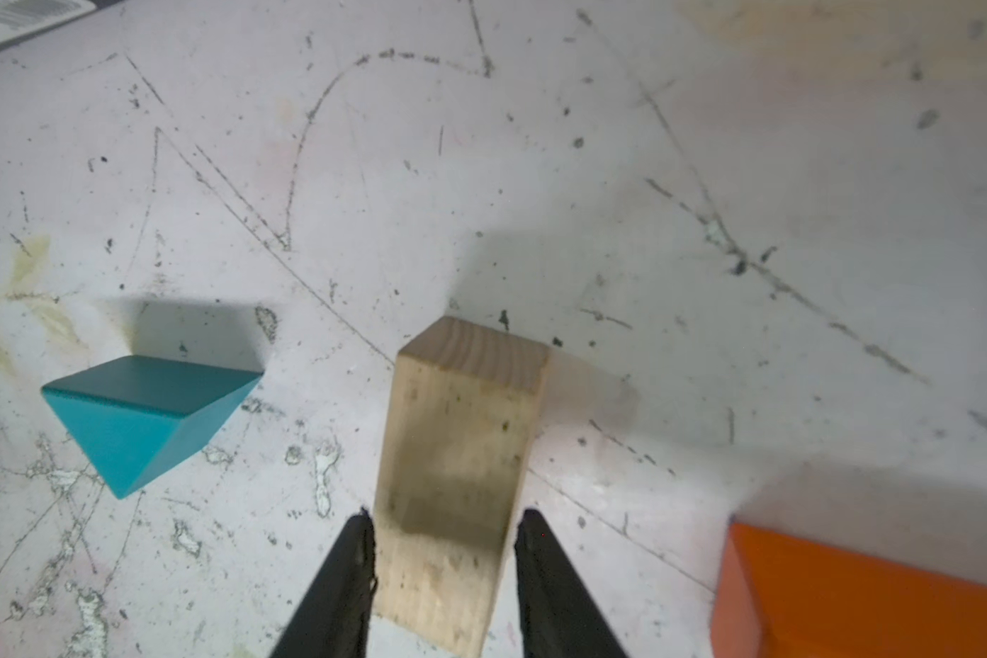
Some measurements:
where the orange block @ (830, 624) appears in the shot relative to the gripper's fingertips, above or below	below
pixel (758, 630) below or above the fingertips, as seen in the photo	below
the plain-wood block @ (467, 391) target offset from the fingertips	0.005 m right, 0.026 m up, 0.012 m forward
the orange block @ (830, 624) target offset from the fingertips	0.070 m right, 0.003 m down, 0.012 m back
